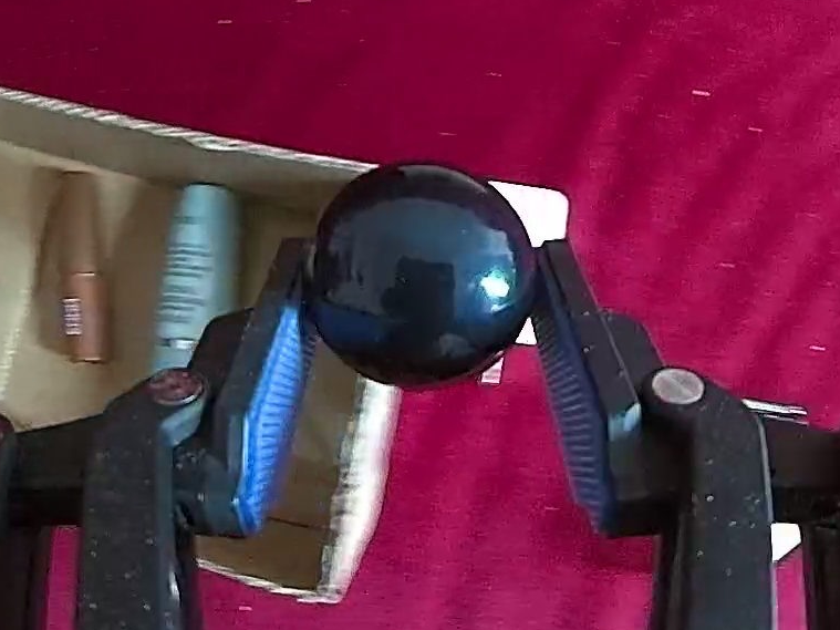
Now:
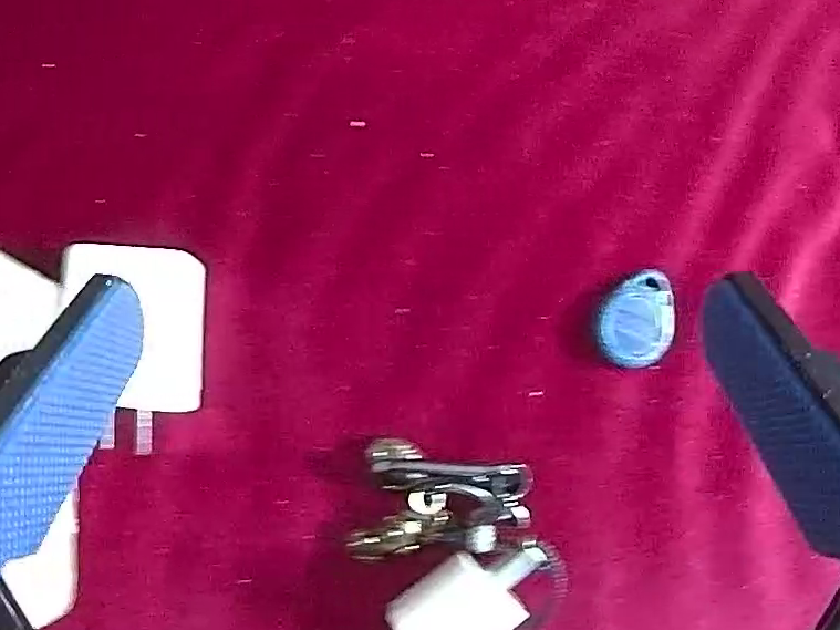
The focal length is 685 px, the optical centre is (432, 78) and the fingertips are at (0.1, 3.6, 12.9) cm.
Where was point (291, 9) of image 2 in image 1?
out of view
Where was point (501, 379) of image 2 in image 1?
[794, 332]
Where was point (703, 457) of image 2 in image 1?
out of view
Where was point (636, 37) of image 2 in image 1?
out of view
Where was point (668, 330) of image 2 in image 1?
out of view
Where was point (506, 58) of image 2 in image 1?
[815, 54]
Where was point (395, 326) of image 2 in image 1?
[720, 278]
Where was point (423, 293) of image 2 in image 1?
[744, 252]
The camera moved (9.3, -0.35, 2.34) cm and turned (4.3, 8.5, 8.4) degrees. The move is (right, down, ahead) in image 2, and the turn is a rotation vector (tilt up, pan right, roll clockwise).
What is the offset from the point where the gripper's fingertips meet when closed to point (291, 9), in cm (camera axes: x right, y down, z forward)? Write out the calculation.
Match in image 1: out of view, so can't triangulate
Depth ≈ 26.2 cm
Right of the camera = (x − centre x) × depth / focal length = (291 − 432) × 26.2 / 685 = -5.4 cm
Down from the camera = (y − centre y) × depth / focal length = (9 − 78) × 26.2 / 685 = -2.6 cm
From the fingertips = (right, down, depth) − fingertips = (-5.4, -2.6, 26.2) − (0.1, 3.6, 12.9) = (-5.5, -6.2, 13.3) cm
Would the fingertips close on that exact spot? no
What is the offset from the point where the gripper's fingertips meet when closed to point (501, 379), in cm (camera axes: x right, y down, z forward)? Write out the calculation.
Match in image 1: (794, 332)
Lens distortion: too large to triangulate
Depth ≈ 20.4 cm
Right of the camera ≈ 2.2 cm
Down from the camera ≈ 9.6 cm
From the fingertips = (right, down, depth) − fingertips = (2.2, 9.6, 20.4) − (0.1, 3.6, 12.9) = (2.1, 6.0, 7.5) cm
Would the fingertips close on that exact spot? no
